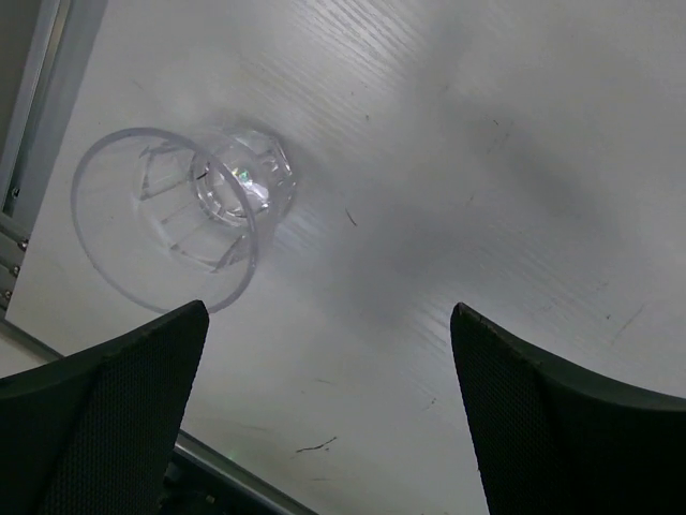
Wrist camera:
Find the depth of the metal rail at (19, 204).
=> roughly 30.0 cm
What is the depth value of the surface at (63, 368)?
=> roughly 8.6 cm
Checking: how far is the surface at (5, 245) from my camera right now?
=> roughly 31.9 cm
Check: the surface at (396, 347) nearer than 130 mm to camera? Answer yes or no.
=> no
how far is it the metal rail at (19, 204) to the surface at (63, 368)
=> roughly 28.4 cm
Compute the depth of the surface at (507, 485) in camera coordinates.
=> roughly 9.5 cm
